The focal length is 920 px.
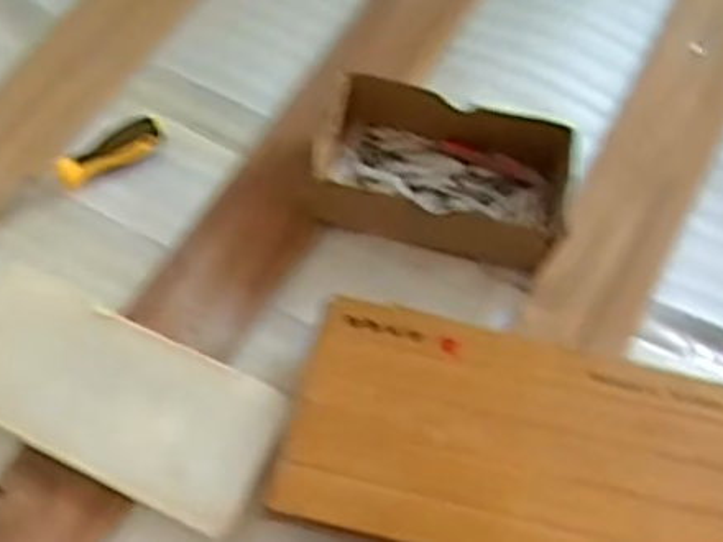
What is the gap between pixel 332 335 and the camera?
0.603 meters

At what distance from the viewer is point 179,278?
0.653 m

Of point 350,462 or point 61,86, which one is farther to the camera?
point 61,86

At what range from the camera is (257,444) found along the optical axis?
22.94 inches

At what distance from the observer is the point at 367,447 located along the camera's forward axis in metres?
0.576

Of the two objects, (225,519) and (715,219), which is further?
(715,219)

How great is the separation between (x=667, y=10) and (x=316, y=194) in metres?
0.357

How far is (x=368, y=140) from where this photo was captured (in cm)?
69.5

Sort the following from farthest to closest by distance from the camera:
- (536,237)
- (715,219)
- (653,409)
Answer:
1. (715,219)
2. (536,237)
3. (653,409)

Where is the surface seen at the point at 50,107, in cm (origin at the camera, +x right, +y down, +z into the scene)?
(-24.2, -12.7, 72.0)

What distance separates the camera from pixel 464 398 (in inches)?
23.03

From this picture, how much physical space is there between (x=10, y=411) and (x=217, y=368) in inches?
5.33

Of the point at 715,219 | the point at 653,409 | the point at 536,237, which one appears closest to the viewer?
the point at 653,409

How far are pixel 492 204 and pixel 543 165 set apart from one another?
47mm

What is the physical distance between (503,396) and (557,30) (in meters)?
0.351

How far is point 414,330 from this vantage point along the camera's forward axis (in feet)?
1.967

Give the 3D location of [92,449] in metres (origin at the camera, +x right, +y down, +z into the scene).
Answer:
(-0.172, 0.114, 0.593)

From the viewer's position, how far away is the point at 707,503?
21.87 inches

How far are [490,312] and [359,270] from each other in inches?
3.90

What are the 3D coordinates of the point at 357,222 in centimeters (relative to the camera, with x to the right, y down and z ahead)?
(-0.3, -3.5, 66.7)

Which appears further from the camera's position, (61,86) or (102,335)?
(61,86)

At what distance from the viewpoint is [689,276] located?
28.74 inches

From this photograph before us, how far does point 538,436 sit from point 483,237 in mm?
146
